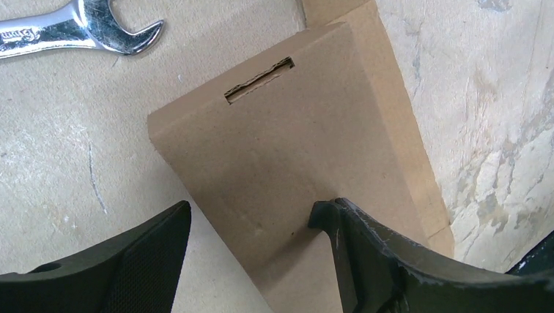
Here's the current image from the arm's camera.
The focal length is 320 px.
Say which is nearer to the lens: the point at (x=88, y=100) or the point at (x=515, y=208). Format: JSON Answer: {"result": "point at (x=88, y=100)"}
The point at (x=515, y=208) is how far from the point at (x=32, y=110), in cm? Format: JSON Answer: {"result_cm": 36}
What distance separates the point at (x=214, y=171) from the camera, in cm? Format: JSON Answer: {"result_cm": 12}
